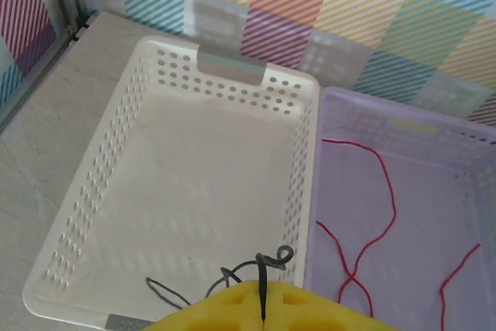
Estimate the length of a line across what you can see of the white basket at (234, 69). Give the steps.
Physical size ≈ 20.9 cm
Edges: (78, 169), (306, 230)
Size in pixels = √((306 − 78)² + (230 − 169)²) = 236 px
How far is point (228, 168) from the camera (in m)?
0.433
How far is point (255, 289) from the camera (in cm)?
8.4
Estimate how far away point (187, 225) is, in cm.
39.0
